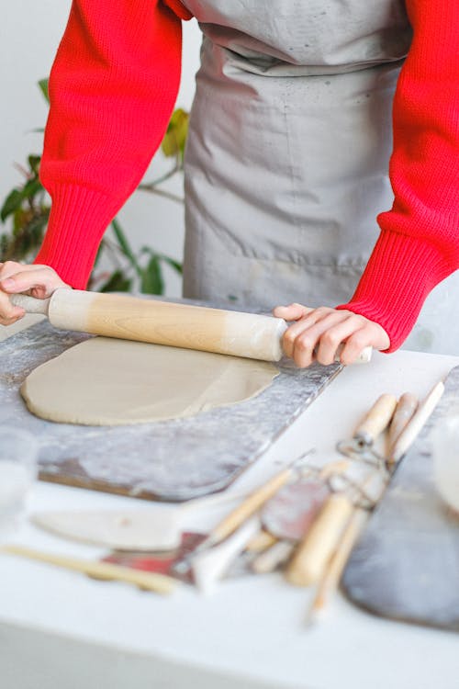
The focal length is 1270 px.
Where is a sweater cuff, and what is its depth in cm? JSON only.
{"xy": [397, 283], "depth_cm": 153.7}
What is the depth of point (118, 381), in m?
1.422
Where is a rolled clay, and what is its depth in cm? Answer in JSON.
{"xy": [139, 383], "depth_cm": 141.7}
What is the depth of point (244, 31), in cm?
165.4
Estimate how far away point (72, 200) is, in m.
1.709
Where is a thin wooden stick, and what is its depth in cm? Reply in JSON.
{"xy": [337, 563], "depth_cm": 109.7}
